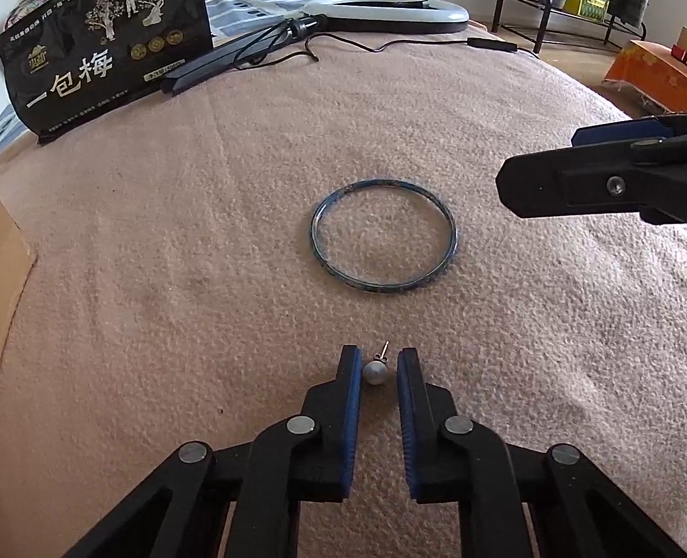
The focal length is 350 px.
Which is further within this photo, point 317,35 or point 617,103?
point 617,103

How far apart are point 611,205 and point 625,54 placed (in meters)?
1.686

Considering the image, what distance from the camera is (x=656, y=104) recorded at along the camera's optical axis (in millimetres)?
916

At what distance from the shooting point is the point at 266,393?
0.124 metres

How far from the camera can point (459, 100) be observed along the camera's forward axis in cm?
24.7

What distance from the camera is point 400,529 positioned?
0.094m

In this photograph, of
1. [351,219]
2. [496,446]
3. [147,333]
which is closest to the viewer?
[496,446]

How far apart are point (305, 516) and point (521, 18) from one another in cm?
249.0

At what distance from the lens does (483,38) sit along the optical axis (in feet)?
1.235

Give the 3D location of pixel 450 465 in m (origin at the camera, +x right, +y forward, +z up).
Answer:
(0.023, 0.067, -0.042)

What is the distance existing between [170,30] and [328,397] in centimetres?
36.0

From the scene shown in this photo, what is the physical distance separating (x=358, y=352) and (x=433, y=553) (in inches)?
3.03

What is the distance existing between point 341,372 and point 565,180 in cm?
8.4

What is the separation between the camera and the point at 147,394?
0.123 m

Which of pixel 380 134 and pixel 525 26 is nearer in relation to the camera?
pixel 380 134

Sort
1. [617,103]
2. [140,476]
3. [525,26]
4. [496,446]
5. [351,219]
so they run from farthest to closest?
1. [525,26]
2. [617,103]
3. [351,219]
4. [140,476]
5. [496,446]

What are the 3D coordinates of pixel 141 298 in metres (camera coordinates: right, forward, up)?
(-0.098, 0.149, -0.010)

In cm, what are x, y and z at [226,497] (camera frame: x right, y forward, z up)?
(-2.8, 6.6, -5.0)

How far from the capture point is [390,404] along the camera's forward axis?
0.395ft

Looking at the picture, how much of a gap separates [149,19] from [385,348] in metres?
0.364

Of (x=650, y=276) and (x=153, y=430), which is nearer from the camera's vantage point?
(x=153, y=430)

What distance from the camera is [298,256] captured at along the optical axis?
0.160m

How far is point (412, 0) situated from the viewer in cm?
46.7
